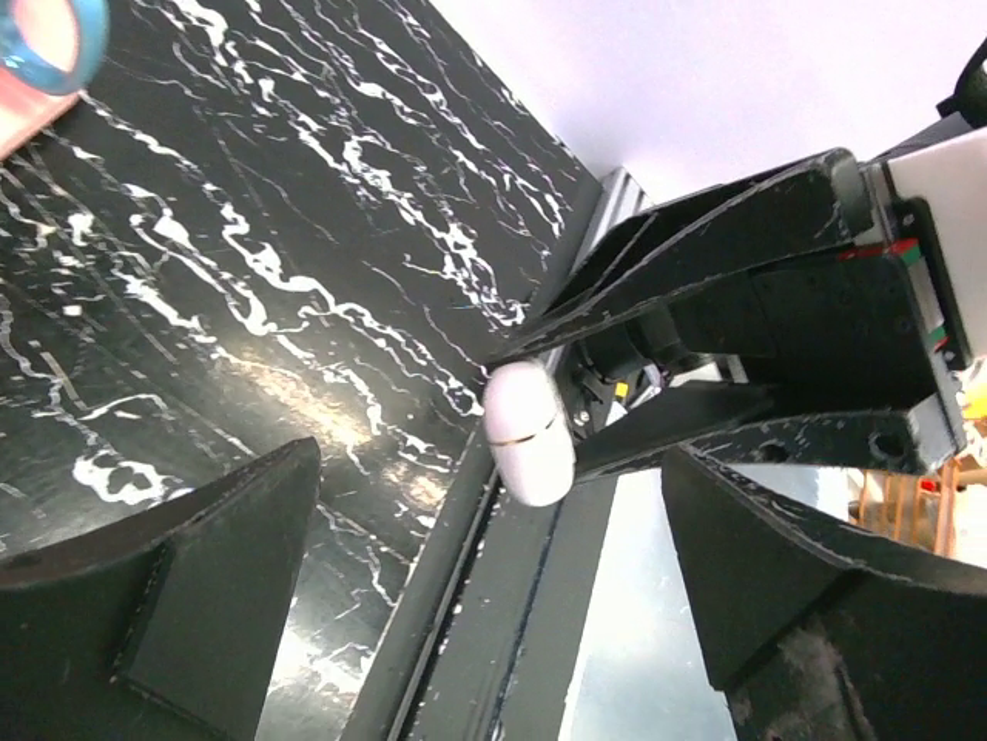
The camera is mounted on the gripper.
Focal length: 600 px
What's the actual width across the earbud? Give it in metres. -> 0.026
What is the real-world size of the earbud at its longest? Give it in metres. -> 0.046
